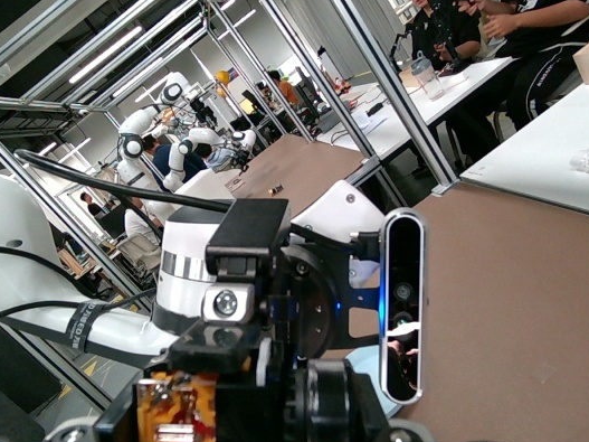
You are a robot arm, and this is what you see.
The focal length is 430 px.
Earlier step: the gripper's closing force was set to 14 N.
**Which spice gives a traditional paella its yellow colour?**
Saffron

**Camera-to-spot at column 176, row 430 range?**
Roughly 123mm from the viewpoint.

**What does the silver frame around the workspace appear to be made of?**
Metal, probably aluminium

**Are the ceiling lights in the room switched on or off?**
The ceiling lights are switched on.

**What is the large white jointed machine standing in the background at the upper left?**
It is a robotic arm.

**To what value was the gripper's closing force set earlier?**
The gripper's closing force was set to 14 N.

